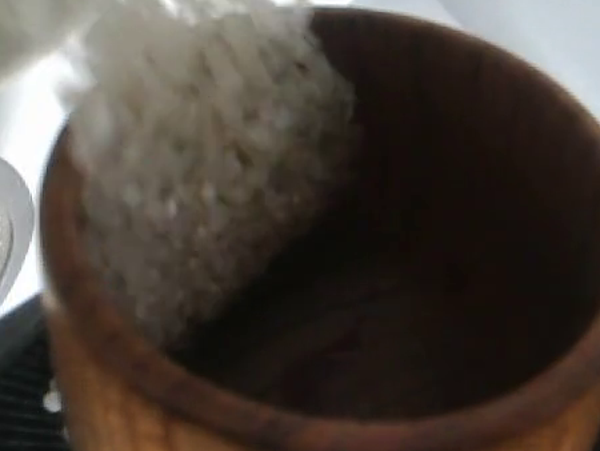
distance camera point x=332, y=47 About 0.108 m.
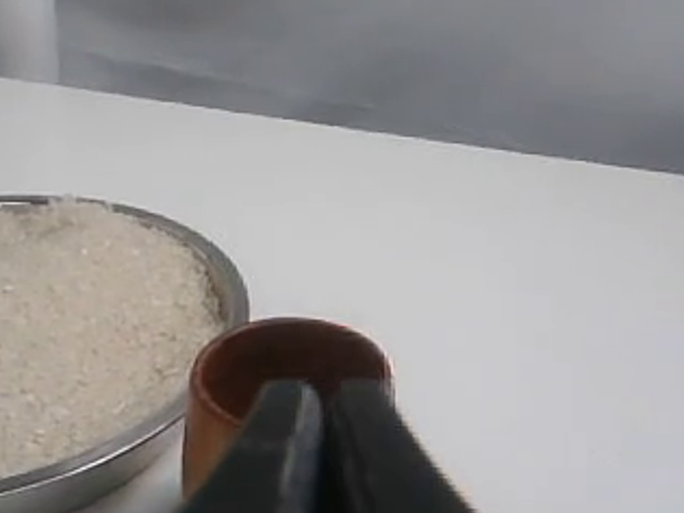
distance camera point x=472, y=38 About 0.807 m.
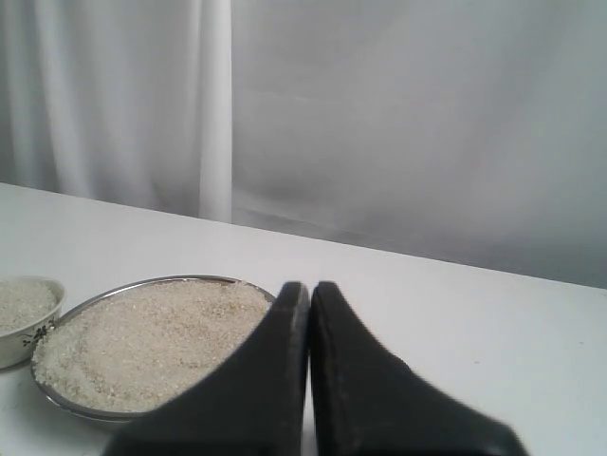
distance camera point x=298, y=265 About 0.676 m.
